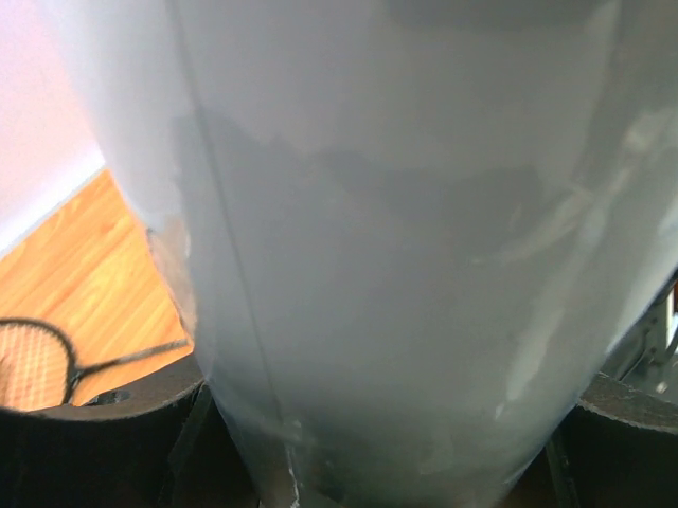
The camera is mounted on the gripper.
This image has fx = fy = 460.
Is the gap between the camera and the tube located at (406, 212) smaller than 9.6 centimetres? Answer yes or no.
yes
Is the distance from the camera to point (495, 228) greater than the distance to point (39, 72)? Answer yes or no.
no
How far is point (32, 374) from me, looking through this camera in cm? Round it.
~51 centimetres
